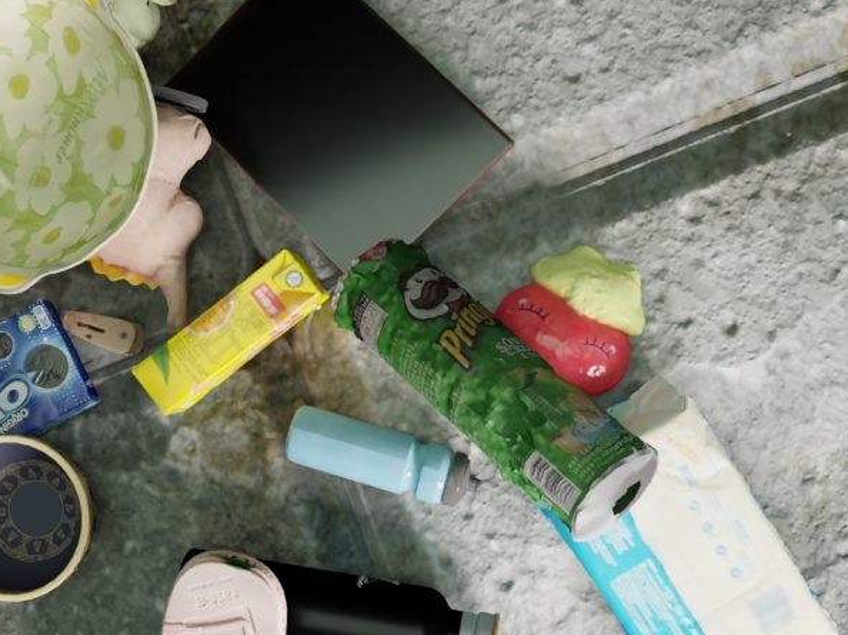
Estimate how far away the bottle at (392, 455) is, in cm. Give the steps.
Edge pixels: (288, 431), (474, 485)
Actual size parallel to the image plane ≈ 12.9 cm
Apparent size = √((474 - 288)² + (485 - 431)²) = 194 px
Focal length ≈ 1310 px
Depth = focal length · actual size / apparent size = 1310 · 12.9 / 194 = 87.1 cm
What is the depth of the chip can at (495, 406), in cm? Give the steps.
Edge pixels: (353, 263), (628, 505)
Actual size parallel to the image plane ≈ 22.7 cm
Apparent size = √((628 - 353)² + (505 - 263)²) = 366 px
Depth = focal length · actual size / apparent size = 1310 · 22.7 / 366 = 81.2 cm
